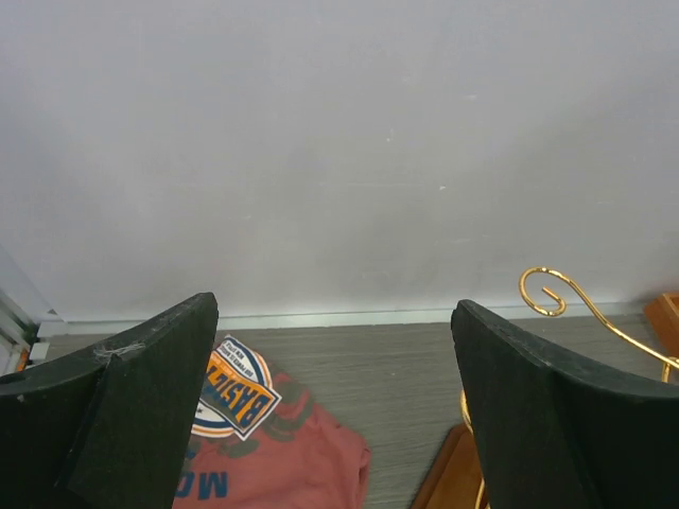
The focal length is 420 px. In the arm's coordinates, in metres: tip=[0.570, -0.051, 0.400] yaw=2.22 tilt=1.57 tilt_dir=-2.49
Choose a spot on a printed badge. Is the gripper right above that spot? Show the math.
Printed badge: at (239, 398)
Spot straight below the gripper: (292, 490)
Offset right in the image ≈ -0.068 m
Offset up in the image ≈ 0.093 m
Image right, in the arm's axes = (cos(yaw), sin(yaw)) = (cos(2.22), sin(2.22)) = (-0.605, 0.797)
Image up, in the arm's axes = (-sin(yaw), cos(yaw)) = (-0.797, -0.605)
Move = offset right · image right + offset up · image up = -0.068 · (-0.605, 0.797) + 0.093 · (-0.797, -0.605) = (-0.033, -0.110) m
Target = tip + move = (0.570, -0.051) + (-0.033, -0.110) = (0.537, -0.161) m
Length of the move = √((-0.033)² + (-0.110)²) = 0.115 m
Lined up (within 0.02 m)? 0.115 ≥ 0.02, so no
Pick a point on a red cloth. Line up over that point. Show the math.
Red cloth: at (267, 450)
Spot straight below the gripper: (292, 490)
Offset right in the image ≈ -0.029 m
Offset up in the image ≈ 0.040 m
Image right, in the arm's axes = (cos(yaw), sin(yaw)) = (cos(2.22), sin(2.22)) = (-0.605, 0.797)
Image up, in the arm's axes = (-sin(yaw), cos(yaw)) = (-0.797, -0.605)
Move = offset right · image right + offset up · image up = -0.029 · (-0.605, 0.797) + 0.040 · (-0.797, -0.605) = (-0.014, -0.047) m
Target = tip + move = (0.570, -0.051) + (-0.014, -0.047) = (0.556, -0.098) m
Length of the move = √((-0.014)² + (-0.047)²) = 0.049 m
Already lined up (within 0.02 m)? 0.049 ≥ 0.02, so no
